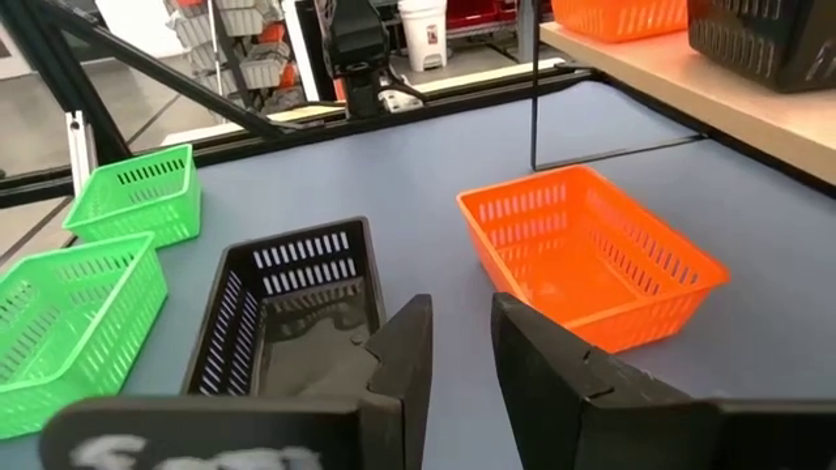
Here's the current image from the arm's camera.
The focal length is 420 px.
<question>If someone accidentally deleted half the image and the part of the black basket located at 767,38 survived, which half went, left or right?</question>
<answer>Left</answer>
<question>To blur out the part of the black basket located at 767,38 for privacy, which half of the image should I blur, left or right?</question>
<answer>Right</answer>
